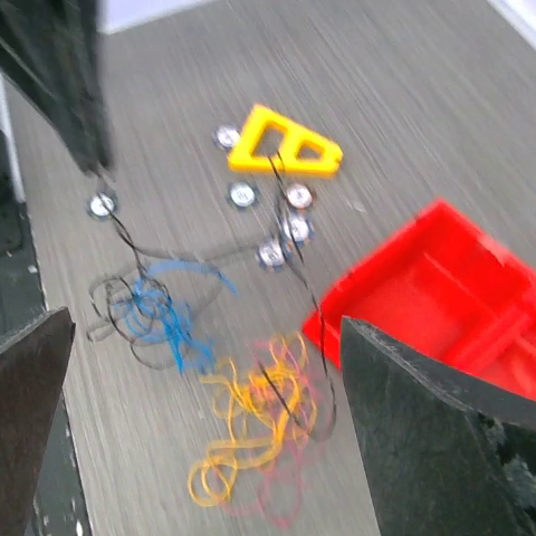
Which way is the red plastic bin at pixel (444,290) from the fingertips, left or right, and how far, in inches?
9.7 inches to the right.
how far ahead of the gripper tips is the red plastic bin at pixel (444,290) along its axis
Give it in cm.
22.2 centimeters.
